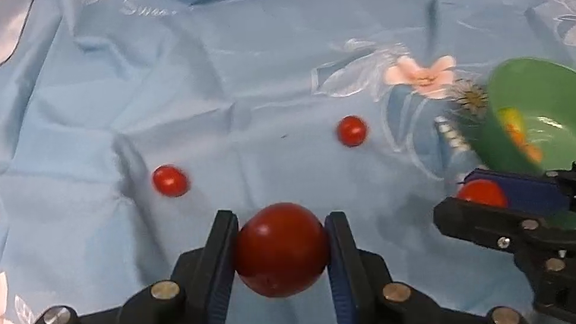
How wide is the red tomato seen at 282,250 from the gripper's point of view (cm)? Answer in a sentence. The red tomato seen at 282,250 has a width of 3.1 centimetres.
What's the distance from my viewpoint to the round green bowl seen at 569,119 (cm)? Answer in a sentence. The distance from the camera to the round green bowl seen at 569,119 comes out to 33.1 centimetres.
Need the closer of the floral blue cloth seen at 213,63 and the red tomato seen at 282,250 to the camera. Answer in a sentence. Checking the floral blue cloth seen at 213,63 against the red tomato seen at 282,250, the one with less depth is the red tomato.
